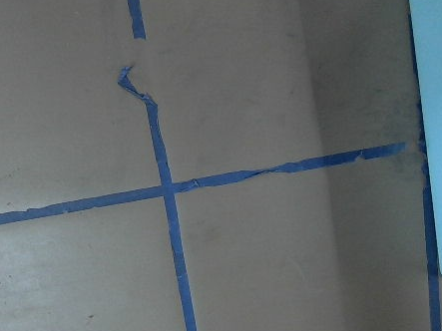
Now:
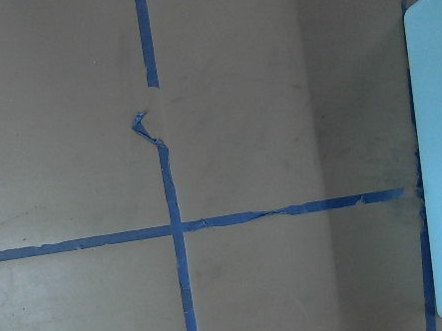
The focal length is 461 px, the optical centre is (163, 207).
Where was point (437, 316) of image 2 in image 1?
[440, 276]
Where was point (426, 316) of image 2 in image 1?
[429, 276]
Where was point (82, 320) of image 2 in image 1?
[71, 287]
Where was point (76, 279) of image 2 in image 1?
[64, 245]
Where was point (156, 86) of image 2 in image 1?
[142, 37]
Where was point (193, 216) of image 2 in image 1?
[184, 176]
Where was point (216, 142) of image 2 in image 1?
[207, 96]
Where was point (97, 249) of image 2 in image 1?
[85, 213]
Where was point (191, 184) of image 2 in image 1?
[181, 142]
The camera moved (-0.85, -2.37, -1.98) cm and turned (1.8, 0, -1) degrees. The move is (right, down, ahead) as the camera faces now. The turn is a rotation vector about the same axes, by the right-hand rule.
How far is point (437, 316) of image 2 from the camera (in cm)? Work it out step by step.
Same point in image 1: (440, 276)
Lens distortion: small
Corrected for the turn = (440, 276) rotated by (-1.8, 0, 1) degrees = (440, 296)
Disparity in y = 296 - 316 = -20 px
Pixels from centre = 296 - 207 = 89 px
Depth = (focal length * move down - pixels from centre * move ahead) / disparity = (461 * (-2.37) - 89 * (-1.98)) / (-20) = (-1092.57 - (-176.22)) / (-20) = -916.35 / (-20) = 45.8 cm
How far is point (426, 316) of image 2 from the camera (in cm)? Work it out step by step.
Same point in image 1: (429, 276)
Lens distortion: small
Corrected for the turn = (429, 276) rotated by (-1.8, 0, 1) degrees = (429, 296)
Disparity in y = 296 - 316 = -20 px
Pixels from centre = 296 - 207 = 89 px
Depth = (focal length * move down - pixels from centre * move ahead) / disparity = (461 * (-2.37) - 89 * (-1.98)) / (-20) = (-1092.57 - (-176.22)) / (-20) = -916.35 / (-20) = 45.8 cm
